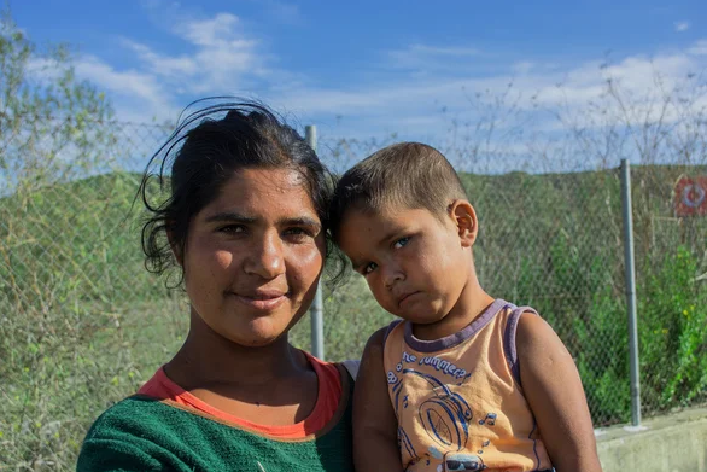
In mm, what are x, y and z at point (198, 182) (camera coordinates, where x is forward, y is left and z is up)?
(1585, 356, 122)

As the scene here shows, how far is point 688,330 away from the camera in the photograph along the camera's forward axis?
6.46 meters

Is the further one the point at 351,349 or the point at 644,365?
the point at 644,365

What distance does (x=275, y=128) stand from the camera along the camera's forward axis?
1713 mm

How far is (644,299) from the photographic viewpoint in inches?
257

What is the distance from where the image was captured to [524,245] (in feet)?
19.5

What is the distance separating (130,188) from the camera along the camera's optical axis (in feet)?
14.2

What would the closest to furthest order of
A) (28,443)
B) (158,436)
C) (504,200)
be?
(158,436), (28,443), (504,200)

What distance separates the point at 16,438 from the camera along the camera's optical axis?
3.57m

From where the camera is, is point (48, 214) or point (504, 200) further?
point (504, 200)

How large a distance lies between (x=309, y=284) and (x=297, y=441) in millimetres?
361

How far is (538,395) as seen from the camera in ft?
5.44

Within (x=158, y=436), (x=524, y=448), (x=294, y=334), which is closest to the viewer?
(x=158, y=436)

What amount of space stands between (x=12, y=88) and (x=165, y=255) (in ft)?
10.0

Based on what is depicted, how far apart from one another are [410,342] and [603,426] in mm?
4747

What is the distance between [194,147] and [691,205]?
6.71 meters

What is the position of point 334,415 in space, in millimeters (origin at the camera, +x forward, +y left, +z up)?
(1733, 47, -451)

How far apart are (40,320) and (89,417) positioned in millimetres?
606

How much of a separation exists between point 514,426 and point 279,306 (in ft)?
2.11

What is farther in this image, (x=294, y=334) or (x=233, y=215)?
(x=294, y=334)

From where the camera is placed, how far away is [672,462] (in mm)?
5713

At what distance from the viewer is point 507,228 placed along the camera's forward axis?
5853 mm

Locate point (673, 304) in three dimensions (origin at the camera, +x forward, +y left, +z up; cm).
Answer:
(654, -304, -65)
